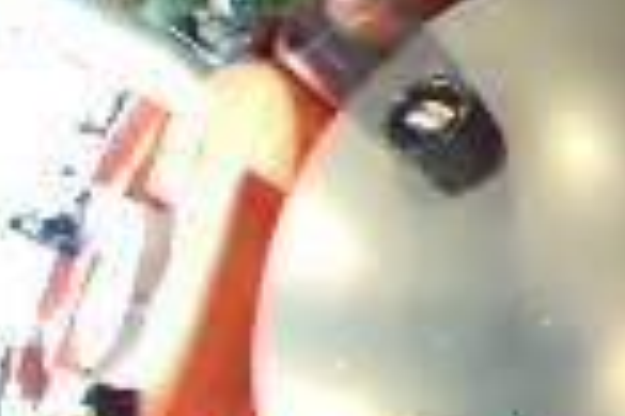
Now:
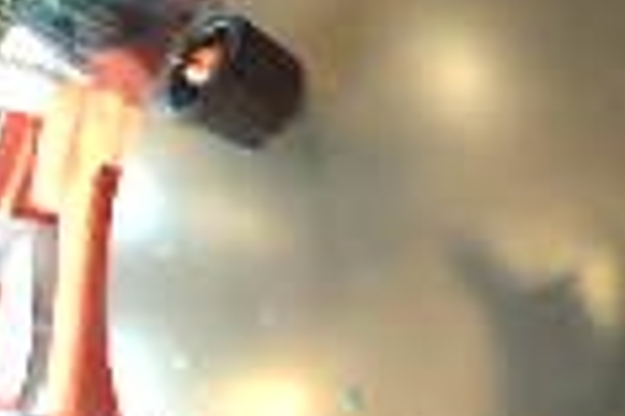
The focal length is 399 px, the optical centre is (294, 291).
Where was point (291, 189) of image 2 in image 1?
[473, 239]
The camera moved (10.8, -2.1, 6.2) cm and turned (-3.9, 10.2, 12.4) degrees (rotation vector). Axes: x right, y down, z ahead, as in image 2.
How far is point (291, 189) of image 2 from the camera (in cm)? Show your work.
Match in image 1: (473, 239)
Lens distortion: too large to triangulate
Estimated depth ≈ 35.6 cm
